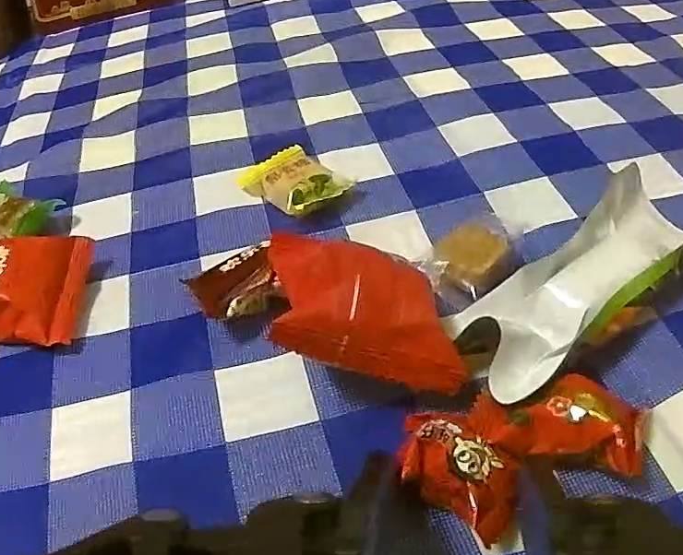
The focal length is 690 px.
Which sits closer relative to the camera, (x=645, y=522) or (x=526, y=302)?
(x=645, y=522)

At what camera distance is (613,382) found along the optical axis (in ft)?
0.606

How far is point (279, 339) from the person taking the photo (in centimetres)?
17.0

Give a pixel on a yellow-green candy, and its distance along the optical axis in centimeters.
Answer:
(295, 180), 26.5 centimeters

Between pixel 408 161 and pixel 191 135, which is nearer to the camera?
pixel 408 161

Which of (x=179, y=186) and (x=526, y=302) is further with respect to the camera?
(x=179, y=186)

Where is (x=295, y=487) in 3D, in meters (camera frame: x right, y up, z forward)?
(-0.013, -0.054, 0.174)

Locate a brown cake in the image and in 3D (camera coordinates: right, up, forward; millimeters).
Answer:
(475,253), at (44, 8, 223)

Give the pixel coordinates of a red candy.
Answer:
(466, 461)

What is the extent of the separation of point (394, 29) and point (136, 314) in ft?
0.798

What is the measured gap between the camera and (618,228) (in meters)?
0.212

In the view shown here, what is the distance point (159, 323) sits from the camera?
226mm

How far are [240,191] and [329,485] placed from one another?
5.66 inches

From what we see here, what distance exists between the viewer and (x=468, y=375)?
181mm

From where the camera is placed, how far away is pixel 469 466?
0.505 ft

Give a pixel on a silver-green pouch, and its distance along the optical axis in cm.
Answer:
(572, 290), 18.7 cm

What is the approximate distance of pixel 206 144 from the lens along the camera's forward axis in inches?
12.24

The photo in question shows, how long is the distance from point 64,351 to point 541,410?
0.508 feet

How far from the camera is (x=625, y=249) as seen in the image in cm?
19.6

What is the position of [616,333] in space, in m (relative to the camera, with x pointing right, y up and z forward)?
(0.077, -0.016, 0.183)

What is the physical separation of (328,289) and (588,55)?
9.84 inches
